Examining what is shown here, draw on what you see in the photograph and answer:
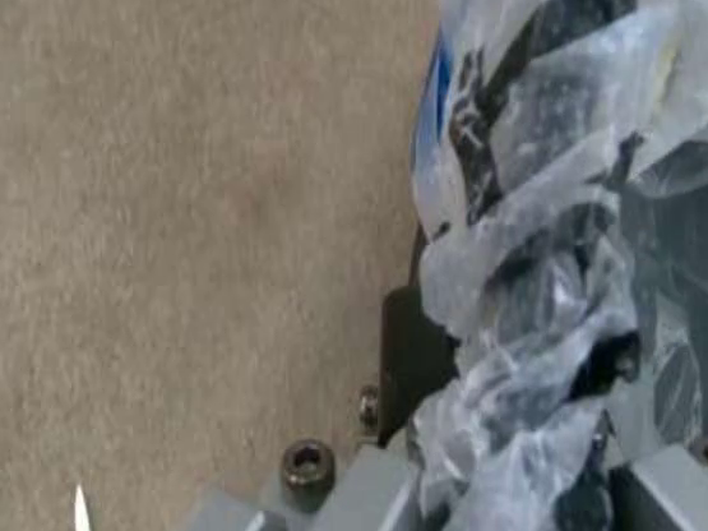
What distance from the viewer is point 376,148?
0.392 m

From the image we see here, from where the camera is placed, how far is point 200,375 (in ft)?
1.203

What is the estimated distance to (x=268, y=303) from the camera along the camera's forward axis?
0.375 metres

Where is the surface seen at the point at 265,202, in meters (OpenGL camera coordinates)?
(-0.051, 0.028, -0.378)

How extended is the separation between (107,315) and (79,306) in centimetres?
1.5

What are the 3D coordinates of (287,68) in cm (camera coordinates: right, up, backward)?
(-3.9, 9.0, -38.4)

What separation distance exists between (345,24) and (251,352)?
0.535 feet

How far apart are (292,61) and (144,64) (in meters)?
0.086

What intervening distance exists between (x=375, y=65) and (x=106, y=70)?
0.521ft

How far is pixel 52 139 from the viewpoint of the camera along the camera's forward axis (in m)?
0.365

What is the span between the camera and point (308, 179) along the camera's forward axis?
382 millimetres

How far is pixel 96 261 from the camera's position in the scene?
363mm

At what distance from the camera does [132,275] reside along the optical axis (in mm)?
365

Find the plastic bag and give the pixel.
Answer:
[550, 377]

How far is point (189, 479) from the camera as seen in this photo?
14.26 inches
